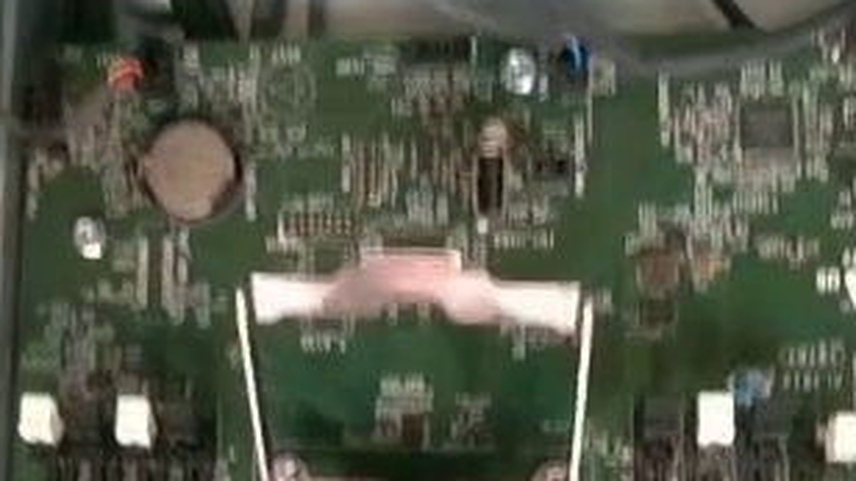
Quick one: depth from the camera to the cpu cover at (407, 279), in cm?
The camera is 23.2cm from the cpu cover at (407, 279).
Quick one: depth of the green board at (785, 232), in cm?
The camera is 22.7cm from the green board at (785, 232).
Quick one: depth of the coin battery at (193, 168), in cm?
The camera is 23.9cm from the coin battery at (193, 168).
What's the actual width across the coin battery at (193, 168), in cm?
That'd be about 2.3cm.
